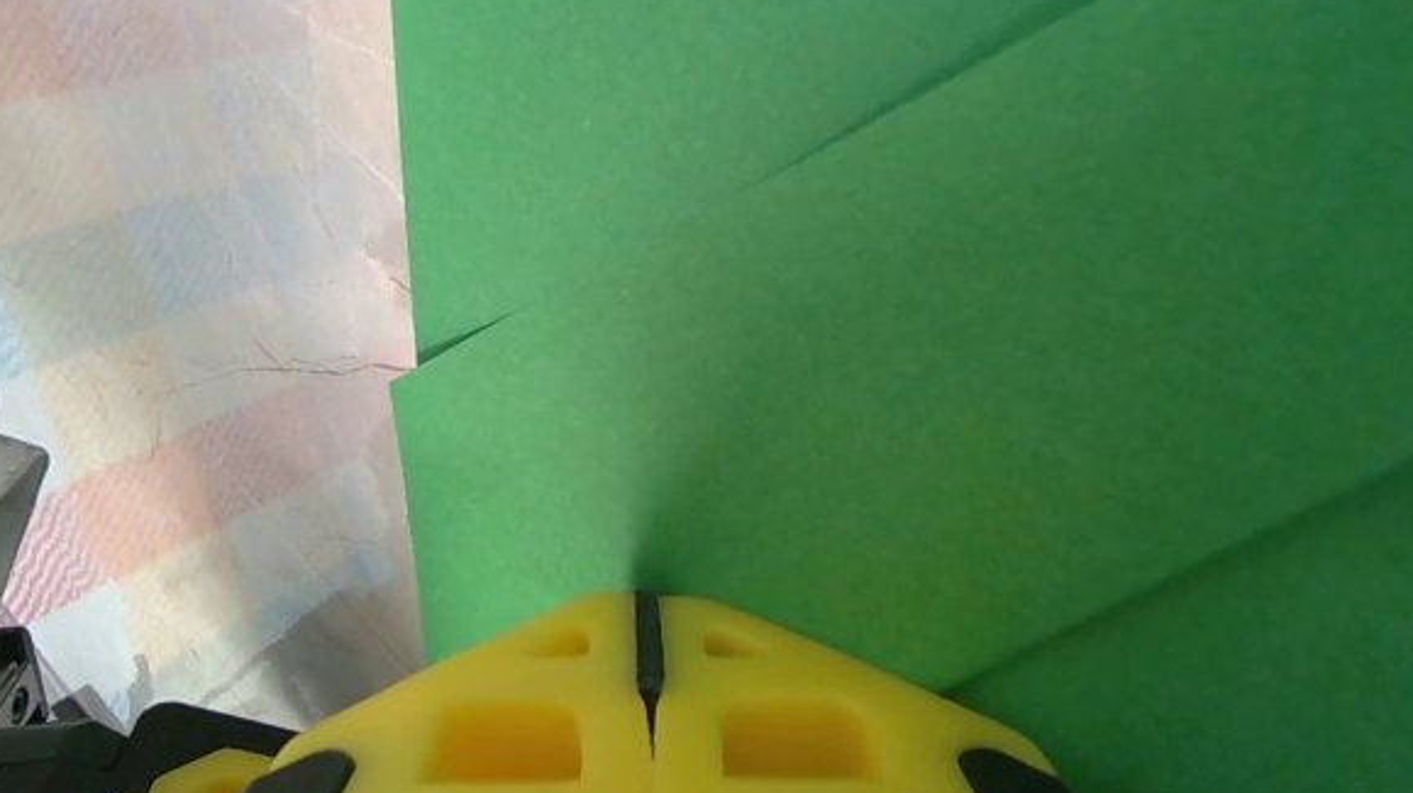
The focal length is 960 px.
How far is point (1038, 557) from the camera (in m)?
0.061
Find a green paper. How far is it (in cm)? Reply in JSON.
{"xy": [1087, 318], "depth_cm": 5.4}
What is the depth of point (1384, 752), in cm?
5.1
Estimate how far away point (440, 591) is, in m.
0.114
